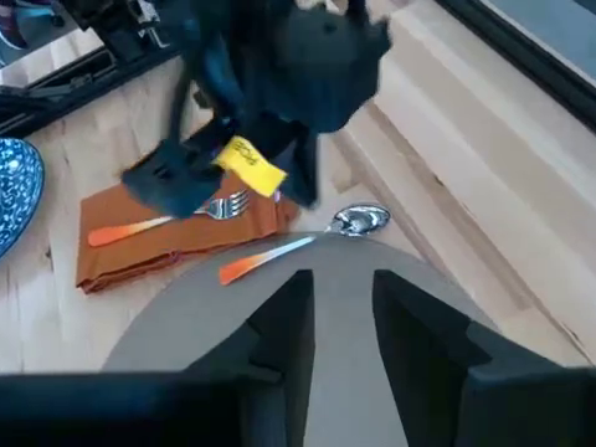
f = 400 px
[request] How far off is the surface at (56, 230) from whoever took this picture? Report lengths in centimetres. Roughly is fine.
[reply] approx. 47 cm
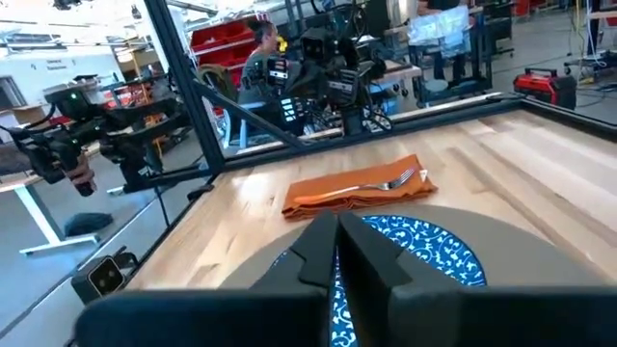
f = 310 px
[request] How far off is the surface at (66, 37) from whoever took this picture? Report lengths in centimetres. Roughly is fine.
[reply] approx. 399 cm
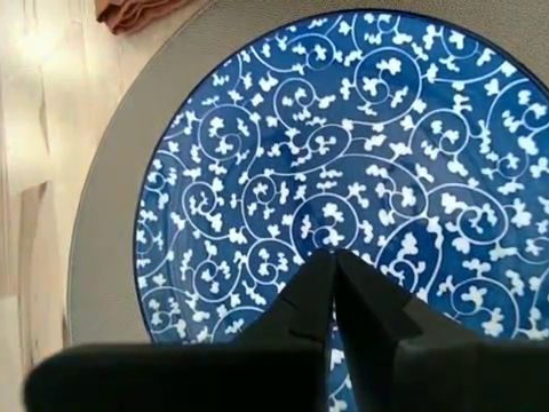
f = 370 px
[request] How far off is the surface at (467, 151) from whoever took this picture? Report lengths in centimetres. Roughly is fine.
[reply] approx. 16 cm
